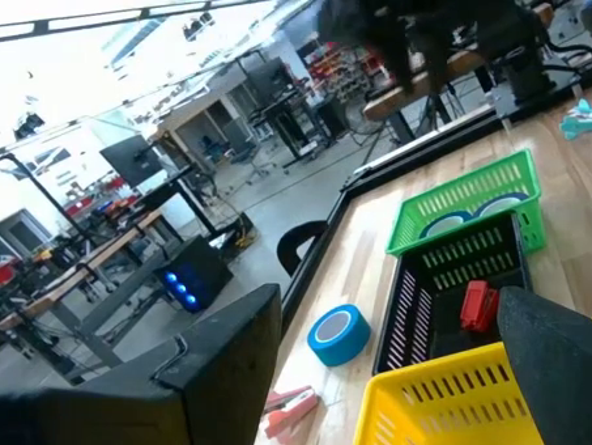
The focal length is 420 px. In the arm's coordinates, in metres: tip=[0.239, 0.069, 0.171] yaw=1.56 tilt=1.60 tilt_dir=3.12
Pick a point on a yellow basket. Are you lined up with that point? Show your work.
Yellow basket: pixel (444, 419)
Spot straight below the gripper: below the picture
Error right in the picture ~ -0.035 m
Error up in the picture ~ 0.126 m
Picture right, in the arm's axes = (cos(yaw), sin(yaw)) = (cos(1.56), sin(1.56)) = (0.011, 1.000)
Picture up, in the arm's axes = (-sin(yaw), cos(yaw)) = (-1.000, 0.011)
Move = error right * picture right + error up * picture up = -0.035 * (0.011, 1.000) + 0.126 * (-1.000, 0.011) = (-0.126, -0.034) m
New position = tip + move = (0.239, 0.069) + (-0.126, -0.034) = (0.113, 0.035) m
Length of the move = sqrt((-0.126)**2 + (-0.034)**2) = 0.131 m
Lined up (within 0.02 m)? 0.131 >= 0.02, so no
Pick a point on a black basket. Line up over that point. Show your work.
Black basket: pixel (476, 254)
Spot straight below the gripper: below the picture
Error right in the picture ~ 0.040 m
Error up in the picture ~ 0.263 m
Picture right, in the arm's axes = (cos(yaw), sin(yaw)) = (cos(1.56), sin(1.56)) = (0.011, 1.000)
Picture up, in the arm's axes = (-sin(yaw), cos(yaw)) = (-1.000, 0.011)
Move = error right * picture right + error up * picture up = 0.040 * (0.011, 1.000) + 0.263 * (-1.000, 0.011) = (-0.263, 0.043) m
New position = tip + move = (0.239, 0.069) + (-0.263, 0.043) = (-0.024, 0.112) m
Length of the move = sqrt((-0.263)**2 + 0.043**2) = 0.266 m
Lined up to begin with (within 0.02 m)? 0.266 >= 0.02, so no
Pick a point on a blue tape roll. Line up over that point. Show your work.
Blue tape roll: pixel (340, 333)
Spot straight below the gripper: below the picture
Error right in the picture ~ -0.108 m
Error up in the picture ~ 0.263 m
Picture right, in the arm's axes = (cos(yaw), sin(yaw)) = (cos(1.56), sin(1.56)) = (0.011, 1.000)
Picture up, in the arm's axes = (-sin(yaw), cos(yaw)) = (-1.000, 0.011)
Move = error right * picture right + error up * picture up = -0.108 * (0.011, 1.000) + 0.263 * (-1.000, 0.011) = (-0.264, -0.105) m
New position = tip + move = (0.239, 0.069) + (-0.264, -0.105) = (-0.025, -0.036) m
Length of the move = sqrt((-0.264)**2 + (-0.105)**2) = 0.284 m
Lined up to begin with (within 0.02 m)? 0.284 >= 0.02, so no
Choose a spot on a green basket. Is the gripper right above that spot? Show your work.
Green basket: pixel (505, 177)
Spot straight below the gripper: below the picture
Error right in the picture ~ 0.111 m
Error up in the picture ~ 0.355 m
Picture right, in the arm's axes = (cos(yaw), sin(yaw)) = (cos(1.56), sin(1.56)) = (0.011, 1.000)
Picture up, in the arm's axes = (-sin(yaw), cos(yaw)) = (-1.000, 0.011)
Move = error right * picture right + error up * picture up = 0.111 * (0.011, 1.000) + 0.355 * (-1.000, 0.011) = (-0.354, 0.115) m
New position = tip + move = (0.239, 0.069) + (-0.354, 0.115) = (-0.115, 0.184) m
Length of the move = sqrt((-0.354)**2 + 0.115**2) = 0.372 m
Lined up (within 0.02 m)? 0.372 >= 0.02, so no
